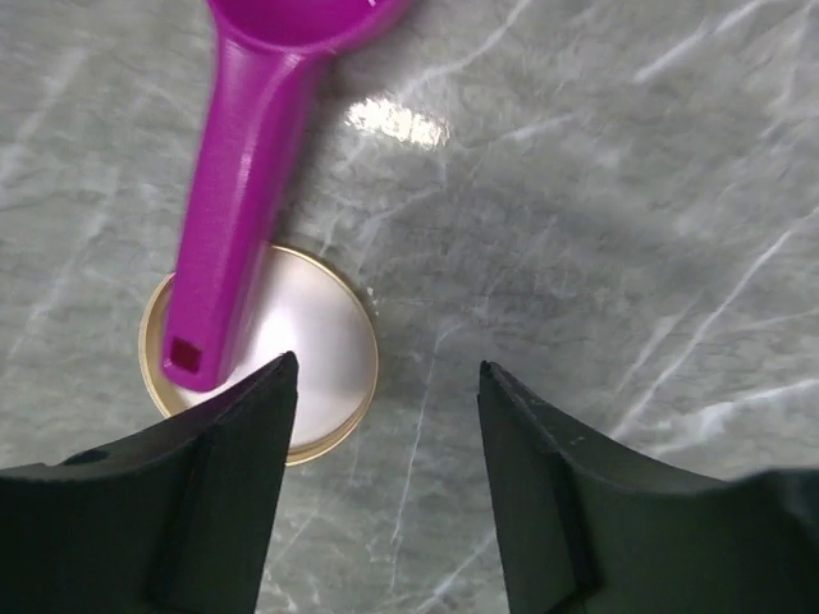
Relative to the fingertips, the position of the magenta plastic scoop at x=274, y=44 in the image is higher.
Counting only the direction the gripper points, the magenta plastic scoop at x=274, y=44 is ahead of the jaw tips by 4.8cm.
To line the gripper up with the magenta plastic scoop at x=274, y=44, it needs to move 2.8cm to the left.
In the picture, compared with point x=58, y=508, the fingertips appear higher.
